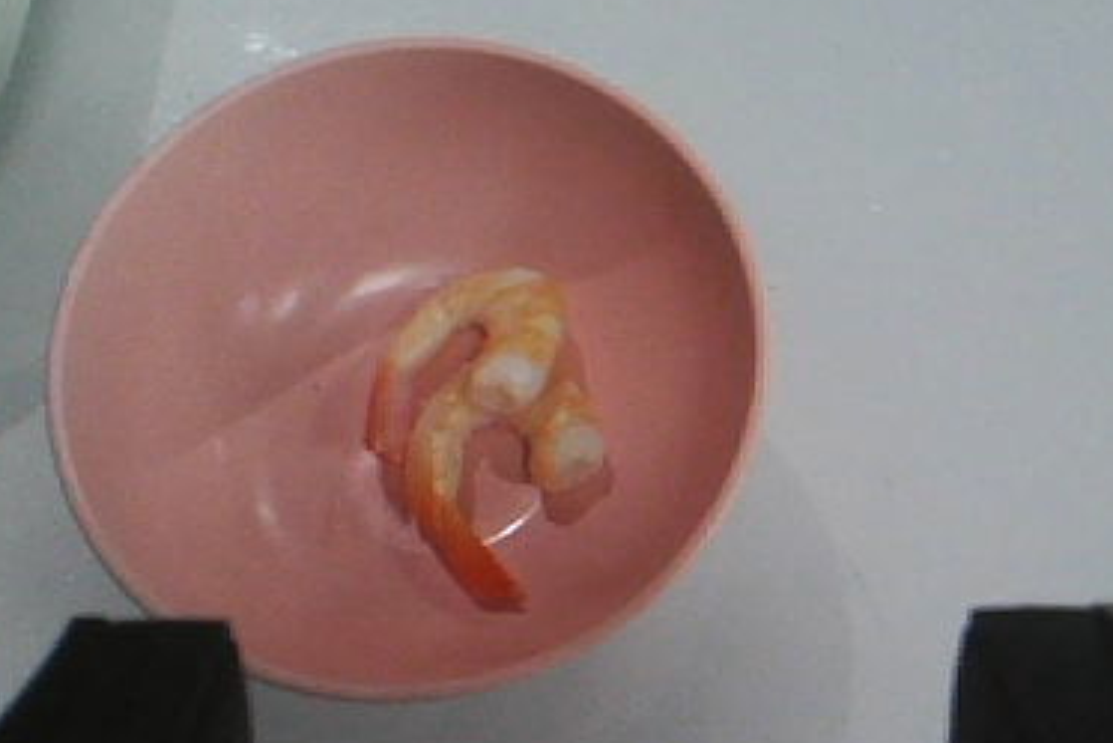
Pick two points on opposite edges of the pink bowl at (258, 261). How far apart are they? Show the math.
Actual span ≈ 13.4 cm
Edge pixels: (117, 191), (701, 541)
Span in pixels = √((701 - 117)² + (541 - 191)²) = 681 px
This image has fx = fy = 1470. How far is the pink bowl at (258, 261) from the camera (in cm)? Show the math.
Depth = focal length × actual span / span in pixels = 1470 × 13.4 / 681 = 28.9 cm
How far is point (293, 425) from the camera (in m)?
0.325
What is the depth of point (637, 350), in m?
0.320
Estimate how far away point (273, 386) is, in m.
0.325
